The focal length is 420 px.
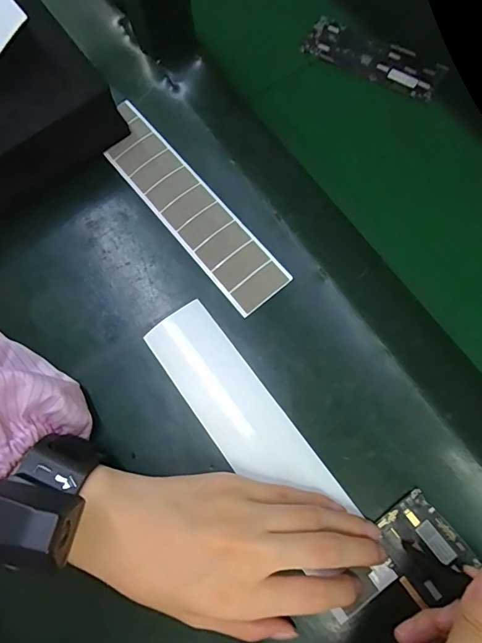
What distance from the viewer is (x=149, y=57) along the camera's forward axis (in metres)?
0.367

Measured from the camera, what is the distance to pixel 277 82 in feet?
1.205

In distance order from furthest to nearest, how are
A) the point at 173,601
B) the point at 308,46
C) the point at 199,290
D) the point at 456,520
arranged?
the point at 308,46 > the point at 199,290 > the point at 456,520 > the point at 173,601

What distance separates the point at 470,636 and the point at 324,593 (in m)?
0.067

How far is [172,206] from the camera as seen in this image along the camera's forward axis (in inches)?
13.04

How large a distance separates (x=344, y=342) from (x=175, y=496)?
0.150m

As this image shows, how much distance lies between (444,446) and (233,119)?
0.961 feet

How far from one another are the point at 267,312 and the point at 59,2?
0.381 metres

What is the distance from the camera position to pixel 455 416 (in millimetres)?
272

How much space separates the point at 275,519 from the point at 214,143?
280 mm

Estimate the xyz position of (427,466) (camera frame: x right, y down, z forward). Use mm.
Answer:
(118, 91, 266)

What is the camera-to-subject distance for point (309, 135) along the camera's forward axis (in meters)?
0.354

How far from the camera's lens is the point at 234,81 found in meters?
0.358

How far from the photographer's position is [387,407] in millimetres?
279

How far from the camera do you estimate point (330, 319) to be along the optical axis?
0.300 metres

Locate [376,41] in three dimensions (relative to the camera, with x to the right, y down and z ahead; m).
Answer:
(0.119, -0.245, 0.369)

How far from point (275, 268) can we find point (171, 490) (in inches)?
6.54

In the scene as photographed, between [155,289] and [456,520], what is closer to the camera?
[456,520]

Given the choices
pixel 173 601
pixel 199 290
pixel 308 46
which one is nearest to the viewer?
pixel 173 601

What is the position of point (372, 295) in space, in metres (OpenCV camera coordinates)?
(0.094, -0.019, 0.300)

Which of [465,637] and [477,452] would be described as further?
[477,452]

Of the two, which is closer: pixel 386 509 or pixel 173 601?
pixel 173 601

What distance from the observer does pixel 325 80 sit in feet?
1.202
